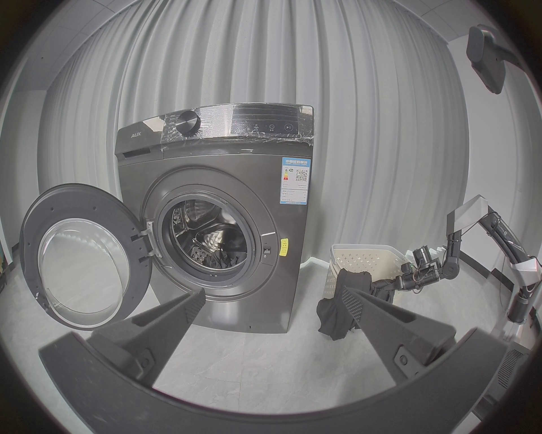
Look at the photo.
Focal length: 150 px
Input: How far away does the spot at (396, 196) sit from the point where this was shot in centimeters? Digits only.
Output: 95.2
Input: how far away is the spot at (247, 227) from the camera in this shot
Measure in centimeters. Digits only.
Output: 39.5
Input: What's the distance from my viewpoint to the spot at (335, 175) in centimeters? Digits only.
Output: 91.5
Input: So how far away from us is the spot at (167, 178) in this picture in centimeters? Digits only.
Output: 35.1
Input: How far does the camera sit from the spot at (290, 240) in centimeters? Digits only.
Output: 40.1
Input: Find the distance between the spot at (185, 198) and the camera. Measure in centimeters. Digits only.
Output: 36.8
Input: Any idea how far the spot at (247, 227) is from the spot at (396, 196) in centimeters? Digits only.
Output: 123.1
